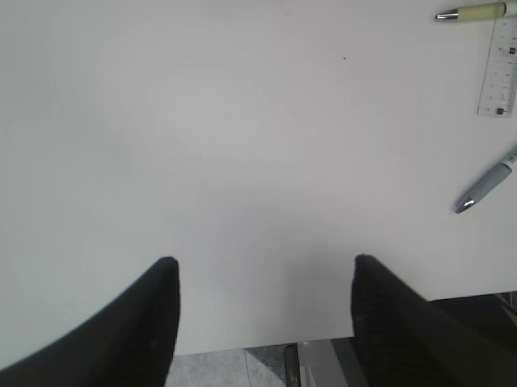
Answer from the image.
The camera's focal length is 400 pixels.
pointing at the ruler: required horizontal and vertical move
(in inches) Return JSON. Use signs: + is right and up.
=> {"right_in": 7.9, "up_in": 1.2}
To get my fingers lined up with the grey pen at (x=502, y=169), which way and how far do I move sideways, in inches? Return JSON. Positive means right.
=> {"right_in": 7.9}
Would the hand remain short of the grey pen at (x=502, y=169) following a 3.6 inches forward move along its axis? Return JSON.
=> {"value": true}
